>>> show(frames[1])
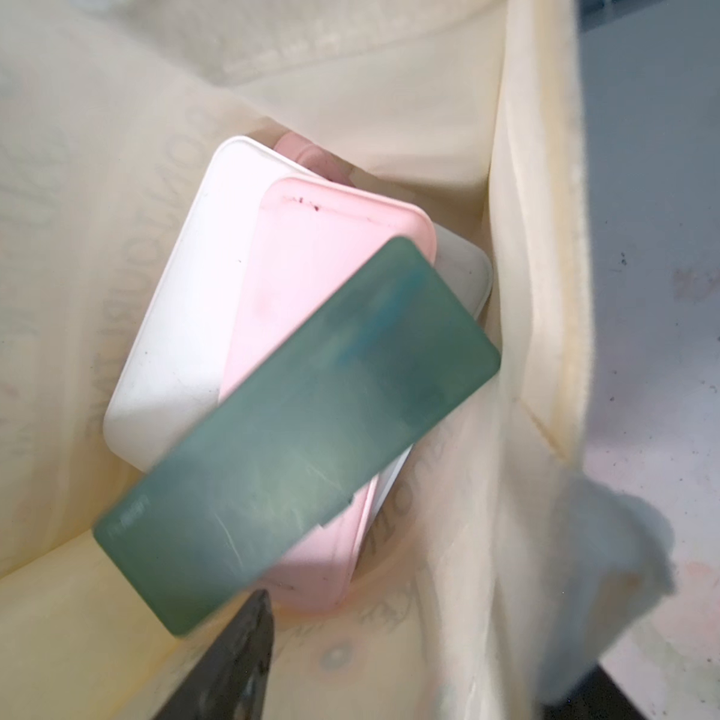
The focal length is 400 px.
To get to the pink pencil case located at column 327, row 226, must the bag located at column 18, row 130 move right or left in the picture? Right.
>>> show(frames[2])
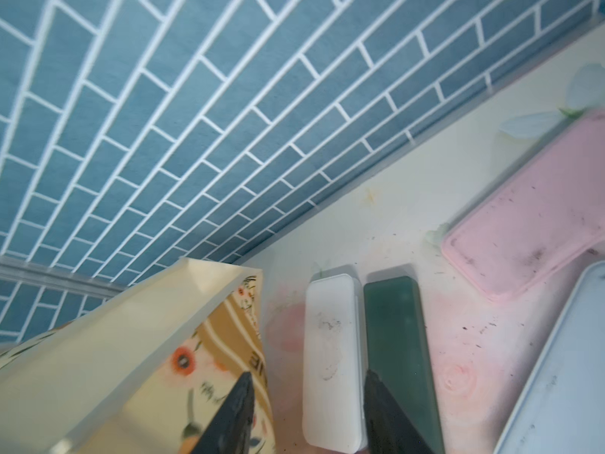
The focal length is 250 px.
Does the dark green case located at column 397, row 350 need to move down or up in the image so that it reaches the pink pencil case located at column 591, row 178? Up.
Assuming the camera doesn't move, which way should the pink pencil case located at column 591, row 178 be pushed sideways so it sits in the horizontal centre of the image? Left.
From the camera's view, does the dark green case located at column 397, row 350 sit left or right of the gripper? Right.
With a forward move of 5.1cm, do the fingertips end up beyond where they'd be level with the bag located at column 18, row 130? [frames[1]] No.
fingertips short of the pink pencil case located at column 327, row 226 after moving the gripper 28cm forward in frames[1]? No.
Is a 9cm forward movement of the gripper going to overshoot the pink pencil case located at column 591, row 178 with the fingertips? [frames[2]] No.
